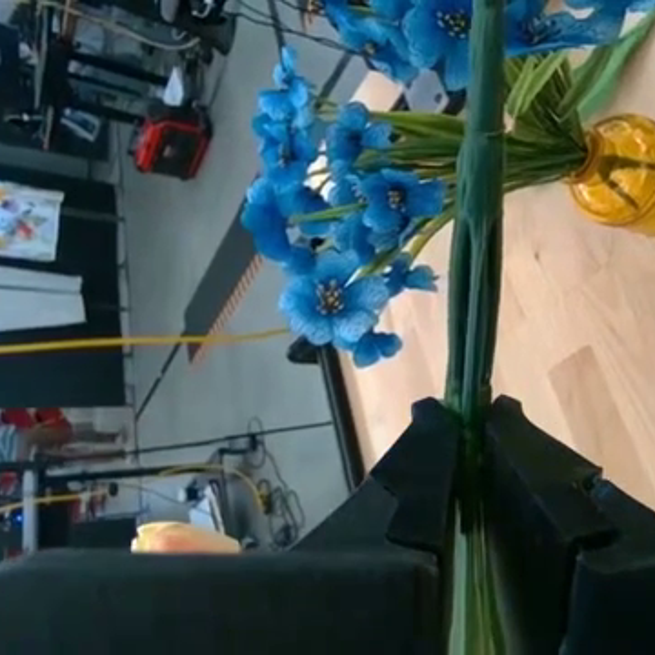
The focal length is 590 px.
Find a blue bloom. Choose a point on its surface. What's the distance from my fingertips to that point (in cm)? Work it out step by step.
Where the fingertips would meet: pixel (472, 436), depth: about 11.0 cm
Blue bloom: pixel (330, 306), depth: about 19.4 cm
Forward = object depth - fingertip depth = 19.4 - 11.0 = 8.4 cm
Right of the fingertips: about -3.9 cm
Down from the fingertips: about -2.8 cm
Distance = sqrt(forward^2 + right^2 + down^2) = sqrt(8.4^2 + (-3.9)^2 + (-2.8)^2) = 9.7 cm
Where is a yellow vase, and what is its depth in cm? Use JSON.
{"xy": [654, 184], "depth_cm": 32.4}
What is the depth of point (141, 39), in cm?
390.6
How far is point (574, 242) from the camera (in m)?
0.47
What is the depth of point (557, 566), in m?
0.07
